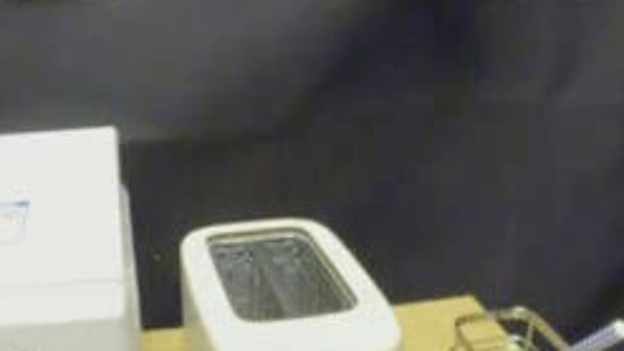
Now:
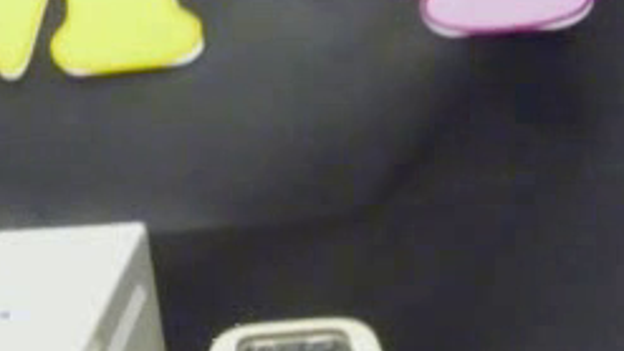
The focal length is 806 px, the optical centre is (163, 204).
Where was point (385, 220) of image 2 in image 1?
[299, 138]
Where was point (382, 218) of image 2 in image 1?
[297, 135]
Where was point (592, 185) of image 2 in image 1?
[485, 112]
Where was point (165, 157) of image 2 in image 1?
[95, 75]
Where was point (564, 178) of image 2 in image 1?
[461, 105]
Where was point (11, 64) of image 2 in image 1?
out of view
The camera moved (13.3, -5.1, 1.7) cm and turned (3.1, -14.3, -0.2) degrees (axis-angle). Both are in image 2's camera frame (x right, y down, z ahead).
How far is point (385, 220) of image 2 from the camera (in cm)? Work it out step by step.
In image 1: (299, 138)
Lens distortion: too large to triangulate
Depth ≈ 76.4 cm
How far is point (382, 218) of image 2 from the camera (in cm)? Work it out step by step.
In image 1: (297, 135)
Lens distortion: too large to triangulate
Depth ≈ 76.3 cm
